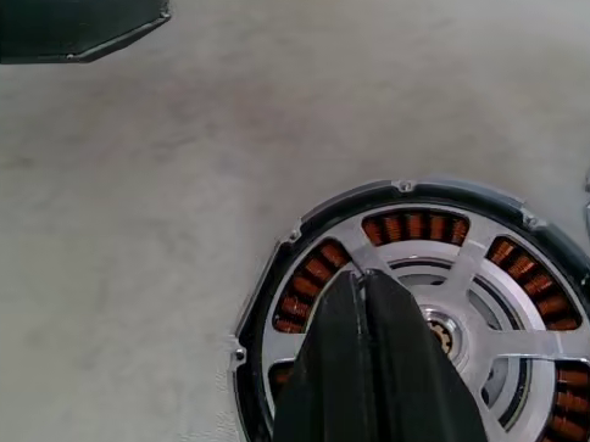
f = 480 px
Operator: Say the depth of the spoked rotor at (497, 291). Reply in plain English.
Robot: Looking through the camera, the spoked rotor at (497, 291) is about 10.2 centimetres away.
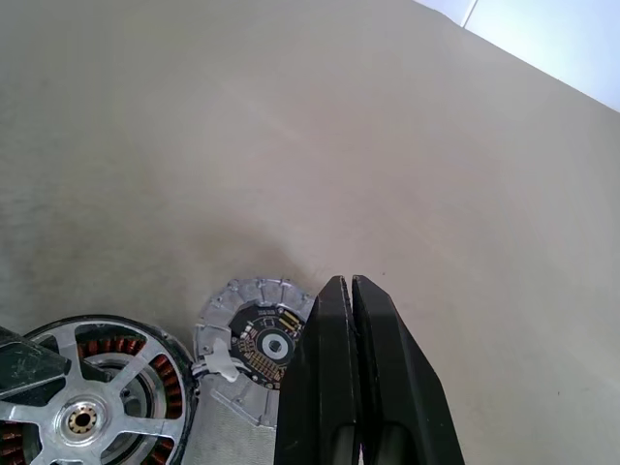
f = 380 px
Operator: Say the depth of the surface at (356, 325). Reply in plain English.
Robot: Looking through the camera, the surface at (356, 325) is about 8.3 centimetres away.
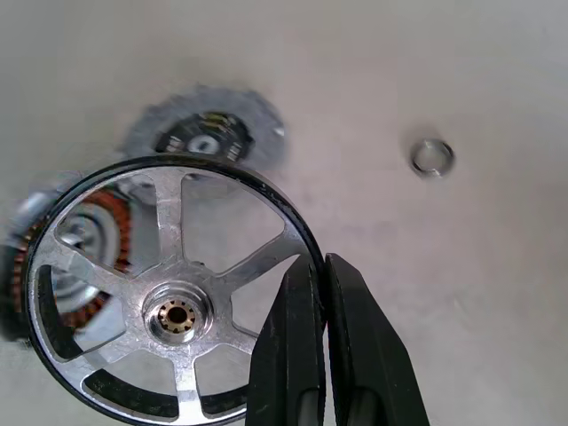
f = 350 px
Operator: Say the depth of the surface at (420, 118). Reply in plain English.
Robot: Looking through the camera, the surface at (420, 118) is about 19.2 centimetres away.
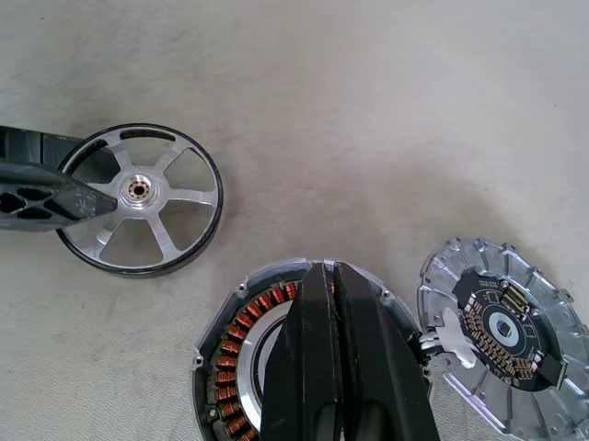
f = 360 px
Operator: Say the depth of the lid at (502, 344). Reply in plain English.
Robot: Looking through the camera, the lid at (502, 344) is about 15.9 centimetres away.
